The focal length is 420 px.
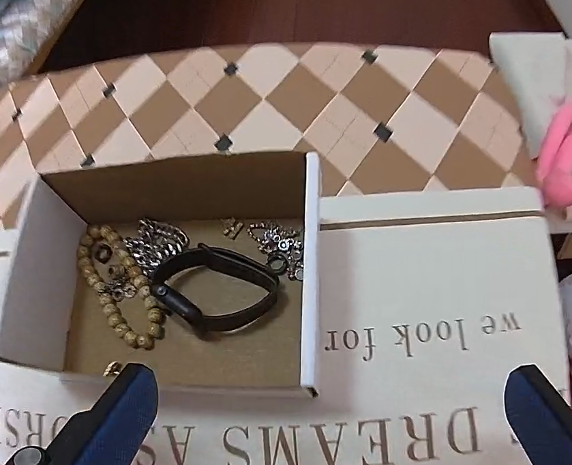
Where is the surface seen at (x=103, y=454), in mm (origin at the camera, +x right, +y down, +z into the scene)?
(-42, 48, 78)

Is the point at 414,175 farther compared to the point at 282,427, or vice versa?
the point at 414,175

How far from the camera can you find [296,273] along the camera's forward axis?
26.0 centimetres

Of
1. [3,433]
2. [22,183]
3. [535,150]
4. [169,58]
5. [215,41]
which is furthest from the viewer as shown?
[215,41]

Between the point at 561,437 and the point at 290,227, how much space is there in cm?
22.0

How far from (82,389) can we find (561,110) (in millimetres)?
754

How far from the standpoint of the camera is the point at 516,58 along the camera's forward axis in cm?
65.1

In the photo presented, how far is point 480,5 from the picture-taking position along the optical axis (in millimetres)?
1053

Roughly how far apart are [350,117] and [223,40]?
0.885 meters

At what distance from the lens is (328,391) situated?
0.757 feet

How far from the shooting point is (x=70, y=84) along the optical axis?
0.376 metres

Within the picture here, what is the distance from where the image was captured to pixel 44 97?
37.4cm

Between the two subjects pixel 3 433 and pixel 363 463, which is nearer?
pixel 363 463

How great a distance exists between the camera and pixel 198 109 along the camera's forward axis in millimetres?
334

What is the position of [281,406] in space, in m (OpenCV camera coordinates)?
(-0.004, 0.101, 0.230)

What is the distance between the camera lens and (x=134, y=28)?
1.133 metres

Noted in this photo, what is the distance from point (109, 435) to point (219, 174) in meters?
0.174

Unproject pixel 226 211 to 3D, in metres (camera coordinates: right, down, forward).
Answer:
(-0.039, -0.014, 0.273)

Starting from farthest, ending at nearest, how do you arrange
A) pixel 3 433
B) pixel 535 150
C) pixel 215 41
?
pixel 215 41, pixel 535 150, pixel 3 433

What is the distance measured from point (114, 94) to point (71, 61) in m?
0.993

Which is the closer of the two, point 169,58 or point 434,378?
point 434,378

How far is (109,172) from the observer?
23.5cm

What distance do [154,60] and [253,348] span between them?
11.35 inches
